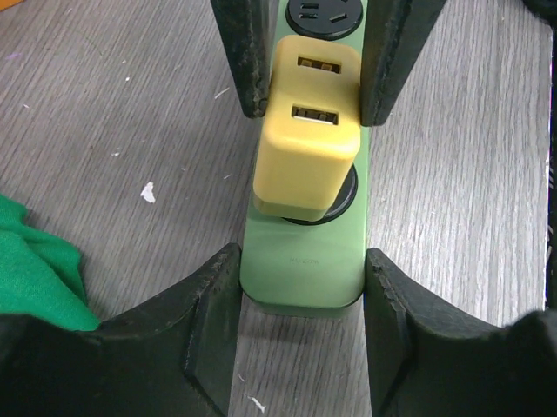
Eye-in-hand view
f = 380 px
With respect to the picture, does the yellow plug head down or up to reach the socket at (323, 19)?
Up.
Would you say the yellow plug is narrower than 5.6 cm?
Yep.
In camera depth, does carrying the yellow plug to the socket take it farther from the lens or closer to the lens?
Farther.
